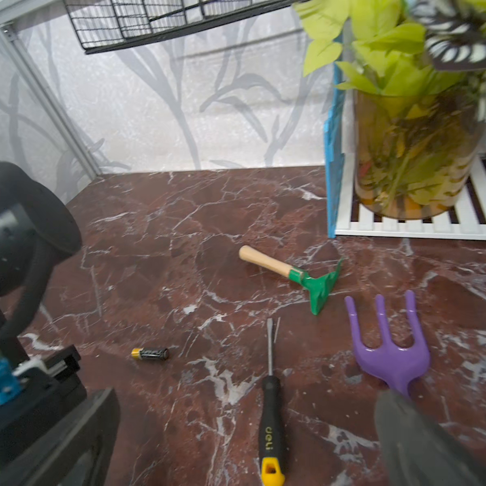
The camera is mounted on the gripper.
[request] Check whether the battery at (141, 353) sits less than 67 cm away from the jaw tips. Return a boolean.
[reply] true
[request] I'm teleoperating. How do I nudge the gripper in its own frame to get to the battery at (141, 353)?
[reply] 13.7 cm to the left, then 19.1 cm down, then 19.8 cm forward
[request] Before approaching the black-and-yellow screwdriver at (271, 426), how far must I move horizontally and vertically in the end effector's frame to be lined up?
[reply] 2.4 cm to the right, then 17.0 cm down
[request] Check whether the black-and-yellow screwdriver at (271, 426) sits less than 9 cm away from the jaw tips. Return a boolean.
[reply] false
